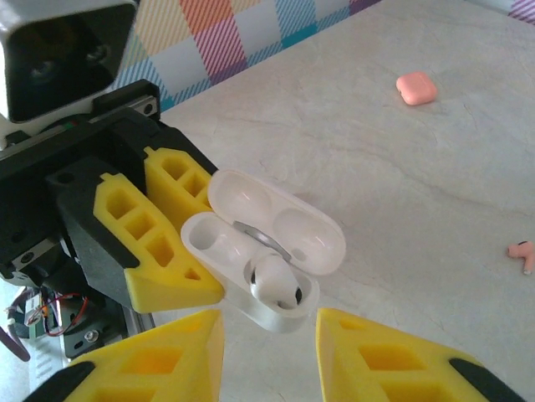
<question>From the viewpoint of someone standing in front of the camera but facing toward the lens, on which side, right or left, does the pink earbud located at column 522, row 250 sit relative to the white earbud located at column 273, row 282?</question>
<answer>Left.</answer>
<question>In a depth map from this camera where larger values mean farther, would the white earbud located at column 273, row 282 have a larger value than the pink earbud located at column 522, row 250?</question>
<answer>No.</answer>
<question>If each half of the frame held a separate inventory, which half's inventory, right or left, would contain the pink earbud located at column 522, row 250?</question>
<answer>Right.</answer>
